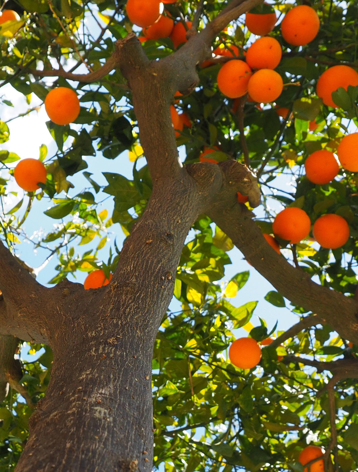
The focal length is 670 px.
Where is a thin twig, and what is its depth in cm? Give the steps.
Position in the image: (242, 129)
Endpoints: (240, 97), (249, 168)
Apparent size = √((249 - 240)² + (168 - 97)²) = 72 px
Physical size ≈ 13.6 cm
Distance from the camera = focal length × physical size / apparent size = 670 × 13.6 / 72 = 126.6 cm
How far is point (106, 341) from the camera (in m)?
0.78
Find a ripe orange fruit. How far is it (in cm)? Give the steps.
Position in the image: (300, 25)
Endpoints: (289, 44), (310, 7)
Apparent size = √((310 - 289)² + (44 - 7)²) = 43 px
Physical size ≈ 7.7 cm
Distance from the camera = focal length × physical size / apparent size = 670 × 7.7 / 43 = 120.0 cm
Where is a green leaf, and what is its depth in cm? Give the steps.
Position in the image: (121, 191)
Endpoints: (106, 172), (133, 206)
Apparent size = √((133 - 106)² + (206 - 172)²) = 43 px
Physical size ≈ 7.8 cm
Distance from the camera = focal length × physical size / apparent size = 670 × 7.8 / 43 = 121.5 cm
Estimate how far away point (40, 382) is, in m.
1.33
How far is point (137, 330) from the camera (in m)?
0.80
